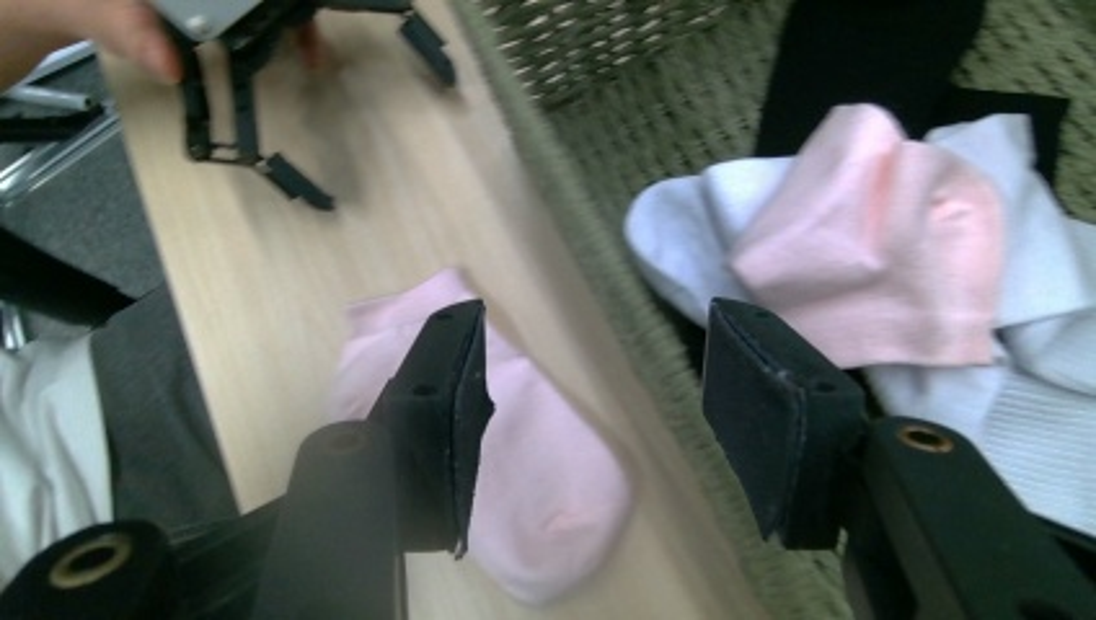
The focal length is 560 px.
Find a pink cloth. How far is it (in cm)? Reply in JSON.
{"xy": [864, 254], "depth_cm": 19.2}
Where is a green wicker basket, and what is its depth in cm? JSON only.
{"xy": [629, 78], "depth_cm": 28.5}
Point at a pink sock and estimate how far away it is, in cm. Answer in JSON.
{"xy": [554, 489], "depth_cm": 25.7}
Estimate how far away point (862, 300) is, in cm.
20.0
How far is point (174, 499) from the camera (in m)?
0.38
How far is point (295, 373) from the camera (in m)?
0.30
